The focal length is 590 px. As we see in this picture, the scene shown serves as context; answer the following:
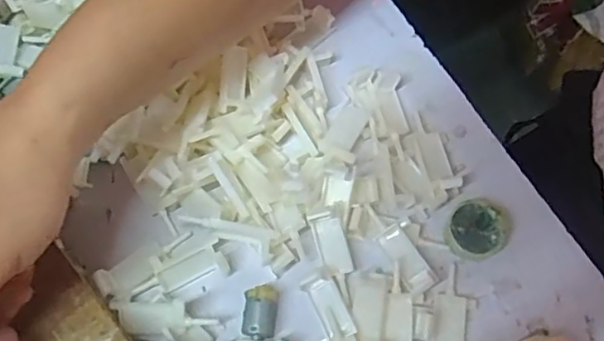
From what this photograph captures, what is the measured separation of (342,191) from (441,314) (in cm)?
8.9

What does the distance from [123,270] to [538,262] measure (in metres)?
0.245

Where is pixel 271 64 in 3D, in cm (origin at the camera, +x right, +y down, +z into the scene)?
(-1.9, -6.7, 37.0)

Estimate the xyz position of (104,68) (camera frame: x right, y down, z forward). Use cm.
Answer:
(-8.5, -4.4, 25.2)

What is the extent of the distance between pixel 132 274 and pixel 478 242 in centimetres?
20.3

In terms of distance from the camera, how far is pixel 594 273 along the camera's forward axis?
1.128 feet

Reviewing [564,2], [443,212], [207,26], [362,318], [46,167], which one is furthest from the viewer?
[564,2]

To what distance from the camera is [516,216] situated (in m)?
0.355

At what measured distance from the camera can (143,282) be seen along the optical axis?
1.133 feet

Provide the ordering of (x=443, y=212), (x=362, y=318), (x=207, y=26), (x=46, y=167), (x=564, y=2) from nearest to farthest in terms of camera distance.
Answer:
(x=46, y=167) → (x=207, y=26) → (x=362, y=318) → (x=443, y=212) → (x=564, y=2)

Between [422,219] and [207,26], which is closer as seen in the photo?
[207,26]

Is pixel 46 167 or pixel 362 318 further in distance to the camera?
pixel 362 318

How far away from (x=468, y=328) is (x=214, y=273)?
0.491 feet

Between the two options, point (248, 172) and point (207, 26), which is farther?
point (248, 172)

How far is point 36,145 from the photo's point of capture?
239 millimetres

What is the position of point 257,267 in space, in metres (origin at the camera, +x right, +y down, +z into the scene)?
(-0.027, 0.057, 0.349)

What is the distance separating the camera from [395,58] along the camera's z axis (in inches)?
15.81

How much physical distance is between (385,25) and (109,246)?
0.775 feet

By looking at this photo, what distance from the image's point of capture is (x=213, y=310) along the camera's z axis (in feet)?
1.130

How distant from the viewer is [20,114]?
0.242 meters

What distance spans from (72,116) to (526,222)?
26.0 centimetres

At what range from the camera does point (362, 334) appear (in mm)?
324

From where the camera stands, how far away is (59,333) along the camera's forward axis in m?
0.295
